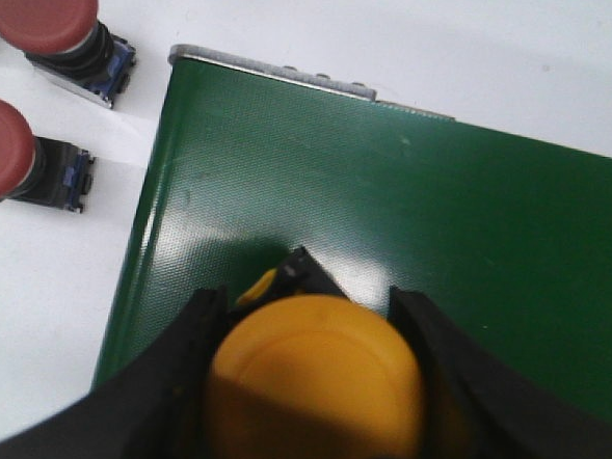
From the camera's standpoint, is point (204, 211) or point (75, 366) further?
point (75, 366)

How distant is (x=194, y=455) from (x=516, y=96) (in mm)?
254

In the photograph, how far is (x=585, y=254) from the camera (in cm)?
20.0

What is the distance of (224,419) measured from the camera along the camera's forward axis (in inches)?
3.75

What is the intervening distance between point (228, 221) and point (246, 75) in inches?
2.21

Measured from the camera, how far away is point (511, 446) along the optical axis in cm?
6.8

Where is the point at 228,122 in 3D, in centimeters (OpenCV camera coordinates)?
(-2.9, -4.1, 19.1)

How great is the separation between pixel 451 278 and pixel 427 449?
4.14 inches

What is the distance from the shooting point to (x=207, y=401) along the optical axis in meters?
0.098

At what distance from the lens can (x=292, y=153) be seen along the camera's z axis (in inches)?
7.57

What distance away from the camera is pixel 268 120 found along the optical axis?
0.630ft

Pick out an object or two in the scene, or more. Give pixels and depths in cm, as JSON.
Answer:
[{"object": "yellow button", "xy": [316, 383], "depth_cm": 9.4}]

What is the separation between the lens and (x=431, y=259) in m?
0.195

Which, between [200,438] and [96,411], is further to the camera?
[200,438]

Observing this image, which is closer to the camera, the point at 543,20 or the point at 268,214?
the point at 268,214

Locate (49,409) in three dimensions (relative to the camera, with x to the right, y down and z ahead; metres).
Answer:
(-0.120, 0.084, 0.243)

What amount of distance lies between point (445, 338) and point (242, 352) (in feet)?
0.128

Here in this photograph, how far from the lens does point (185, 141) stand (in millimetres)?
189
